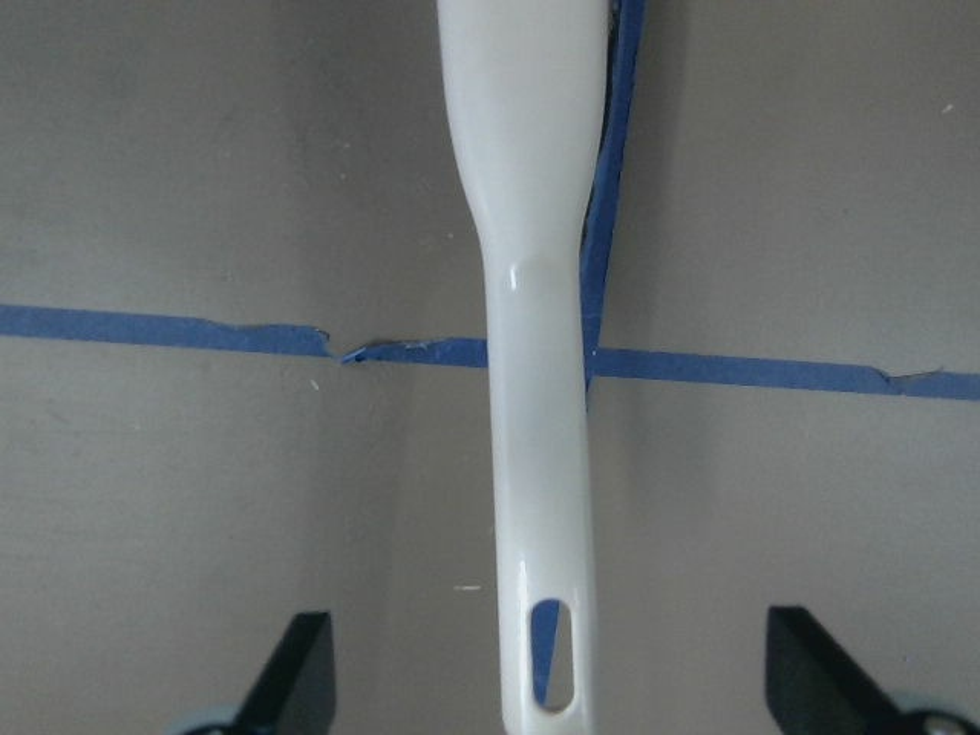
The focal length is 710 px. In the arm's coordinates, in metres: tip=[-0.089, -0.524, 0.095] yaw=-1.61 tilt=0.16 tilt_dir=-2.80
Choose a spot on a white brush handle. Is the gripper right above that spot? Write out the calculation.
White brush handle: pixel (522, 60)
Where the gripper would land: (542, 609)
Offset right in the picture ≈ -0.001 m
Offset up in the picture ≈ 0.124 m
Picture right, in the arm's axes = (cos(yaw), sin(yaw)) = (cos(-1.61), sin(-1.61)) = (-0.039, -0.999)
Picture up, in the arm's axes = (-sin(yaw), cos(yaw)) = (0.999, -0.039)
Move = offset right * picture right + offset up * picture up = -0.001 * (-0.039, -0.999) + 0.124 * (0.999, -0.039) = (0.124, -0.004) m
Target = tip + move = (-0.089, -0.524) + (0.124, -0.004) = (0.035, -0.528) m
Length of the move = sqrt(0.124^2 + (-0.004)^2) = 0.124 m
Lined up (within 0.02 m)? 0.124 >= 0.02, so no
